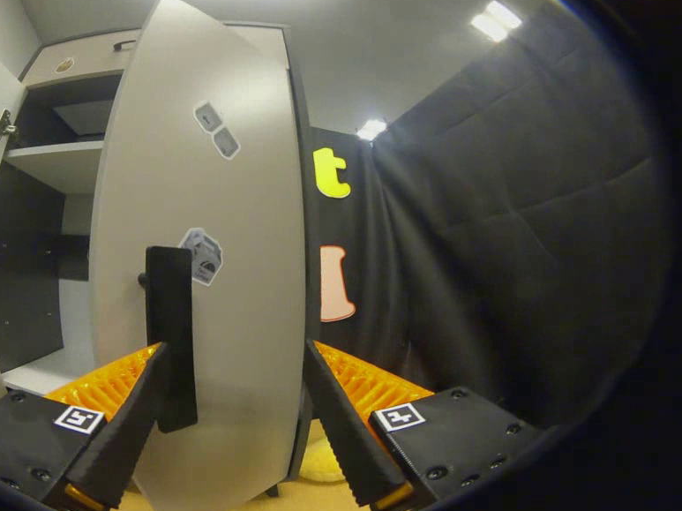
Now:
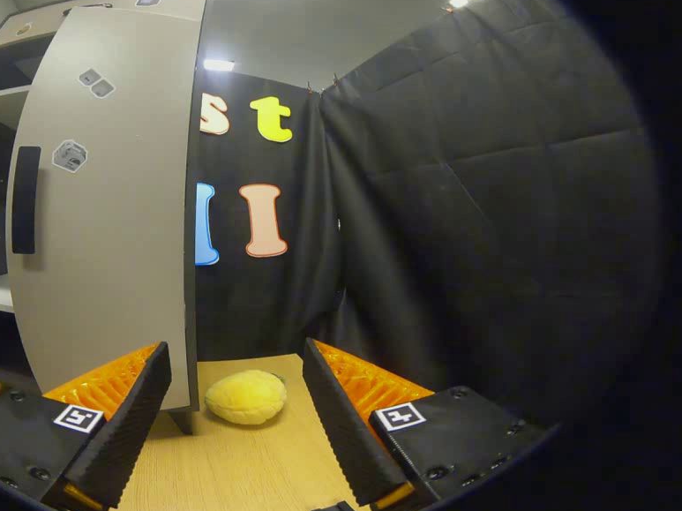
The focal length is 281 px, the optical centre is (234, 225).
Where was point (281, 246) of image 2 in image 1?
[349, 309]
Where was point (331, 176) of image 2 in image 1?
[393, 230]
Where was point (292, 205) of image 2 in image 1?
[356, 265]
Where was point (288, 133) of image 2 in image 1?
[346, 188]
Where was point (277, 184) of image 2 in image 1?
[341, 245]
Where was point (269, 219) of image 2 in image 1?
[336, 282]
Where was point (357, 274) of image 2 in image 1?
[426, 330]
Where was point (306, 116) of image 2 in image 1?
[360, 168]
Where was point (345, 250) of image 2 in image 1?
[412, 306]
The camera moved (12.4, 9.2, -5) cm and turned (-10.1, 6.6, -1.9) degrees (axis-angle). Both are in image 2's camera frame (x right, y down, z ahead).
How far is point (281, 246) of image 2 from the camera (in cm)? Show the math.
Same point in image 1: (349, 309)
Lens distortion: too large to triangulate
Depth by eye ≈ 107.9 cm
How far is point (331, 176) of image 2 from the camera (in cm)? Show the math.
Same point in image 1: (393, 230)
Lens distortion: too large to triangulate
Depth by eye ≈ 114.8 cm
